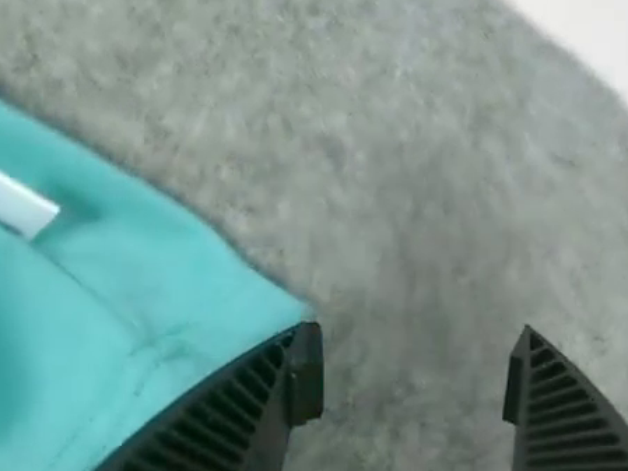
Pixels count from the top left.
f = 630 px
Would the surface at (300,76) be more than 10 inches from the camera in this shot?
=> No.
Tell me by how much the surface at (481,313) is farther from the camera than the surface at (322,428).
=> From the viewpoint, the surface at (481,313) is farther than the surface at (322,428) by approximately 1.0 inches.
The surface at (582,17) farther than the surface at (311,85) by?
=> With the surface at (311,85) set to zero depth, the surface at (582,17) sits at 1.6 inches.
Given 10 inches, is the surface at (91,74) nearer the camera than that?
=> Yes.
What depth would a depth sensor at the camera report for the surface at (561,227)?
=> The scene depth at the surface at (561,227) is 8.3 inches.
The surface at (582,17) to the surface at (481,313), how far?
=> Measured in 3D, the distance from the surface at (582,17) to the surface at (481,313) is 4.6 inches.
